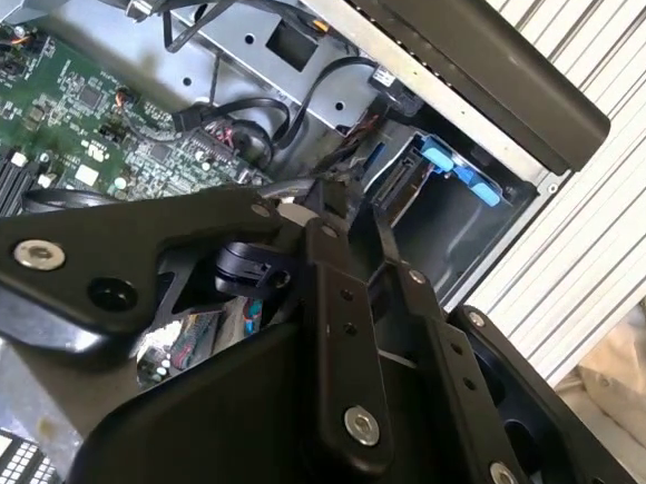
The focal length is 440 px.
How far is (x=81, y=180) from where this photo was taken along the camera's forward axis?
0.330 m

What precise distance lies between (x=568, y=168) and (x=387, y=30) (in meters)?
0.109

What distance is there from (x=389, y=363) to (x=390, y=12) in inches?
5.71

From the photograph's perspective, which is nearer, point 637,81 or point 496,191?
point 496,191

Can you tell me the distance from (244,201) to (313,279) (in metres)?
0.030

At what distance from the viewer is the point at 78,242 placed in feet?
0.239

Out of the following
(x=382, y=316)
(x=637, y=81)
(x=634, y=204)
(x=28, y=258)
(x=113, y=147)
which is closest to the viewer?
(x=28, y=258)

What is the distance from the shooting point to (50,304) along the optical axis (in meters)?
0.061

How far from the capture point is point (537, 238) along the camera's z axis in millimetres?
413

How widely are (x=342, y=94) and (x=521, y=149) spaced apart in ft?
0.342

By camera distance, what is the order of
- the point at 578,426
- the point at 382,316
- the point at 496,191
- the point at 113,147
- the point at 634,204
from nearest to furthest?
the point at 578,426 → the point at 382,316 → the point at 496,191 → the point at 113,147 → the point at 634,204

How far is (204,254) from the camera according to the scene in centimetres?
9.9

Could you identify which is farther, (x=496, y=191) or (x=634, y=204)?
(x=634, y=204)

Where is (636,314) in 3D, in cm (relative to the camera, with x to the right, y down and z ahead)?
(53.4, 12.3, 73.5)

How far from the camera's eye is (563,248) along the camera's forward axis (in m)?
0.422

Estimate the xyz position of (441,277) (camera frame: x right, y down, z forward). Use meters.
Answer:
(0.069, 0.021, 0.255)

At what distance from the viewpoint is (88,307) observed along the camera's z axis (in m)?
0.064

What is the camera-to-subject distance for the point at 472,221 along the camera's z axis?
259 millimetres

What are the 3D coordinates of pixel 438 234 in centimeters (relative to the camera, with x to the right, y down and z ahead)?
(7.4, -0.5, 28.1)

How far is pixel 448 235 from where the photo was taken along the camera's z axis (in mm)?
271

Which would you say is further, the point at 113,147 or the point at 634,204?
the point at 634,204

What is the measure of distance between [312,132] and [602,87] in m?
0.250
